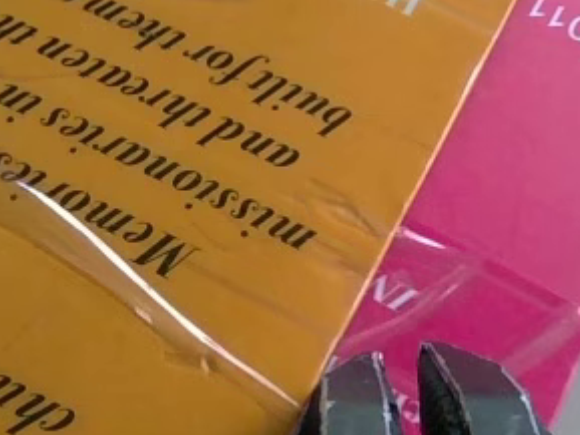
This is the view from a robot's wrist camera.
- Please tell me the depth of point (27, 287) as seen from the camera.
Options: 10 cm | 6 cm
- 10 cm
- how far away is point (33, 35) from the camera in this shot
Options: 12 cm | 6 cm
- 12 cm
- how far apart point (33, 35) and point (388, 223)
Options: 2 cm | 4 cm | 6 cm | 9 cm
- 6 cm
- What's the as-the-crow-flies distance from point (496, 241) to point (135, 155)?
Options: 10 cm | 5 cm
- 5 cm
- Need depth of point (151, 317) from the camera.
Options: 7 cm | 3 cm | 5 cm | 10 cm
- 10 cm
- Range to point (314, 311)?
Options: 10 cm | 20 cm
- 10 cm
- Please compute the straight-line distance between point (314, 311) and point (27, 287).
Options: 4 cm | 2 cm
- 4 cm
